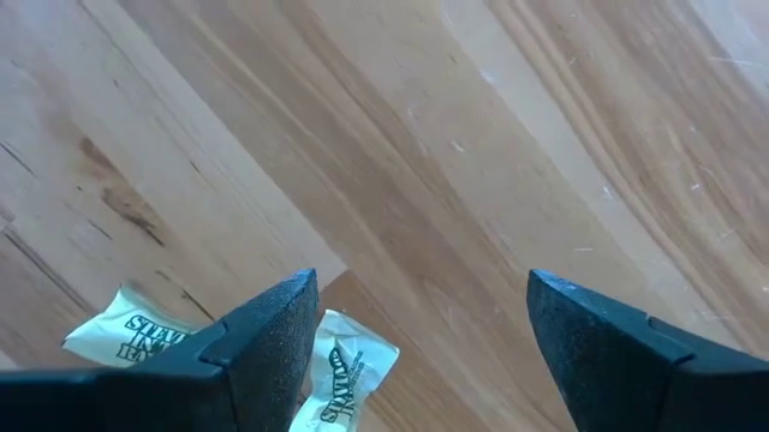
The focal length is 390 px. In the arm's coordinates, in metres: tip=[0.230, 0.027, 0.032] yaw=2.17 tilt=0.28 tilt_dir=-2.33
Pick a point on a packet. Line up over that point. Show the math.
Packet: at (353, 359)
Going straight down, the gripper lands at: (425, 254)
Error right in the picture ≈ -0.027 m
Error up in the picture ≈ -0.042 m
Picture right, in the arm's axes = (cos(yaw), sin(yaw)) = (cos(2.17), sin(2.17)) = (-0.564, 0.826)
Picture up, in the arm's axes = (-sin(yaw), cos(yaw)) = (-0.826, -0.564)
Move = error right · picture right + error up · picture up = -0.027 · (-0.564, 0.826) + (-0.042) · (-0.826, -0.564) = (0.050, 0.001) m
Target = tip + move = (0.230, 0.027) + (0.050, 0.001) = (0.280, 0.028) m
Distance to move = √(0.050² + 0.001²) = 0.050 m
Already lined up (within 0.02 m)? 0.050 ≥ 0.02, so no
